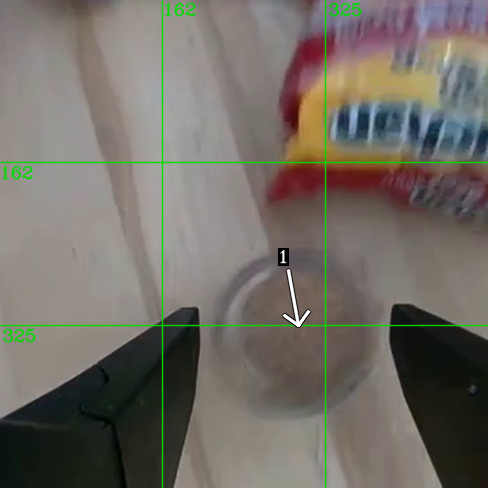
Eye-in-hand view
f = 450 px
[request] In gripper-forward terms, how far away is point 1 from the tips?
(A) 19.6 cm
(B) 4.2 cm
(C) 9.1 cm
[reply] B
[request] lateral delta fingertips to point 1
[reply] 0.7 cm right.
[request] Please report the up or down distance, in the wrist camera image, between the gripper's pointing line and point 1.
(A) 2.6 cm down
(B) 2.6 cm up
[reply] A
